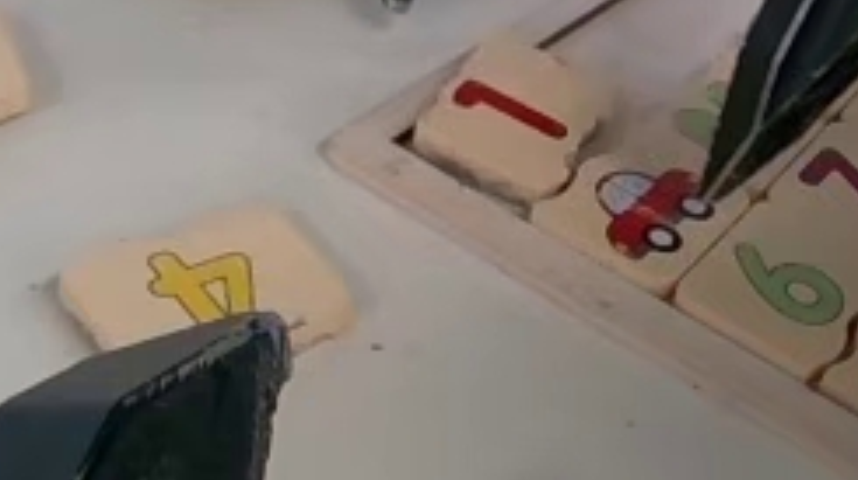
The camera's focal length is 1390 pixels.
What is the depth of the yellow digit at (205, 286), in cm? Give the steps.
Physical span ≈ 1.5 cm
Endpoints: (151, 284), (252, 288)
Apparent span = sqrt((252 - 151)^2 + (288 - 284)^2) = 101 px
Depth = focal length * physical span / apparent span = 1390 * 1.5 / 101 = 20.6 cm
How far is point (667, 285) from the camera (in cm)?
23.3
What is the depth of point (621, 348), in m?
0.22
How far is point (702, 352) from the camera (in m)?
0.22
